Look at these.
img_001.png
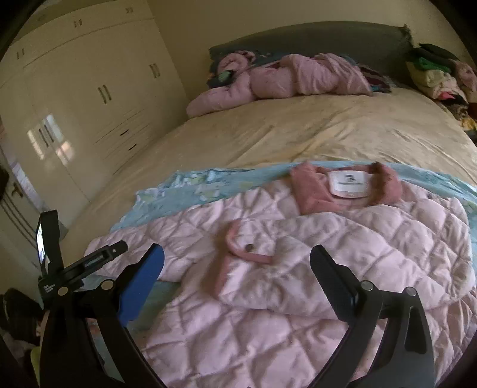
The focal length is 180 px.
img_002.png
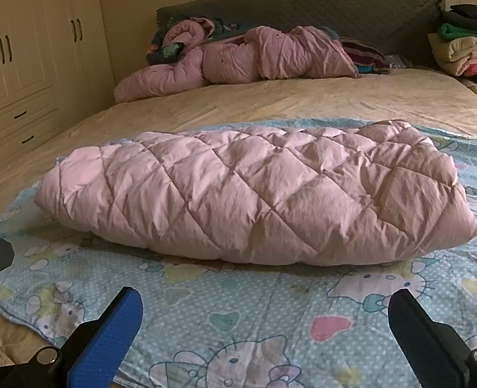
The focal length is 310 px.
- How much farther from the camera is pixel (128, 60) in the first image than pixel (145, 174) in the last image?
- 1077 mm
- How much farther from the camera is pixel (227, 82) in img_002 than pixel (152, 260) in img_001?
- 1457 mm
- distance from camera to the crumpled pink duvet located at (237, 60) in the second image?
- 1485 mm
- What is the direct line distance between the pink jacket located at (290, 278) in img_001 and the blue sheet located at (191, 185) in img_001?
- 420 mm
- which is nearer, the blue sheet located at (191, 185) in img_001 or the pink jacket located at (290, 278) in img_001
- The pink jacket
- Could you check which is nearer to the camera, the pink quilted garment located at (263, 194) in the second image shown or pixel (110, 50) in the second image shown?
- The pink quilted garment located at (263, 194) in the second image shown
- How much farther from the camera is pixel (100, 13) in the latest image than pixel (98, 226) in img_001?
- 1863 mm
